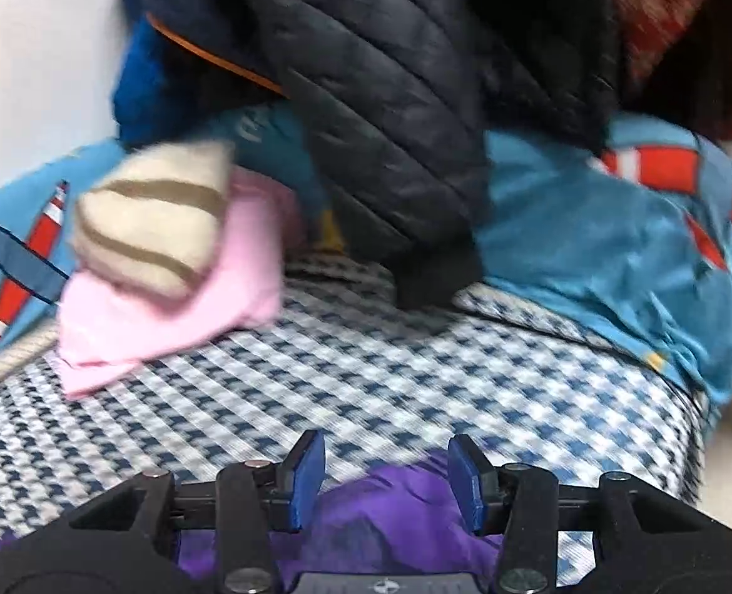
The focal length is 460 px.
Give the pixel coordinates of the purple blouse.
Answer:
[387, 519]

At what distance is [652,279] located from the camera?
283 millimetres

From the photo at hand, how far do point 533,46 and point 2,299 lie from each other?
53.8 centimetres

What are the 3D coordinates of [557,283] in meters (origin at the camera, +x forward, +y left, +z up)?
(0.335, -0.145, 0.012)

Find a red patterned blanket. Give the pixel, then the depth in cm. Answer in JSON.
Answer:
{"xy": [714, 12], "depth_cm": 24.9}

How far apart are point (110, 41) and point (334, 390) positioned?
56.7 centimetres

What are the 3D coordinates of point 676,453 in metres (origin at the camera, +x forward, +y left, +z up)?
(0.248, -0.207, -0.101)

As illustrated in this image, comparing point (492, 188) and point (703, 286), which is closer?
point (703, 286)

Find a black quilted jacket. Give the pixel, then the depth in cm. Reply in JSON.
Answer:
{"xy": [381, 86], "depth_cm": 26.0}

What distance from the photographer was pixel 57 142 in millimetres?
476

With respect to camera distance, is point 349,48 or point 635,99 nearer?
point 349,48

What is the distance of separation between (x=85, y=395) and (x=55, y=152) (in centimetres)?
34.9

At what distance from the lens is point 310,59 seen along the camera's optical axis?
0.862 feet

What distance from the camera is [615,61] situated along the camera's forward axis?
0.241 meters

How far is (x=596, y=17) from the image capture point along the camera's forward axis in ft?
0.762

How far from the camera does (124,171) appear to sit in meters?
0.394

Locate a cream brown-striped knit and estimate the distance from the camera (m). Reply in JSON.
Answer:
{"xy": [157, 225], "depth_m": 0.352}

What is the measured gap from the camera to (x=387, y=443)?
259mm

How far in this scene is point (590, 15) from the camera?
23.4cm

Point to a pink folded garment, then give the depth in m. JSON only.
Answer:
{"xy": [182, 312], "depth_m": 0.356}

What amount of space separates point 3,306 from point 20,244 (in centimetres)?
6.8

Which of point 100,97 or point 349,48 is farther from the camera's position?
point 100,97
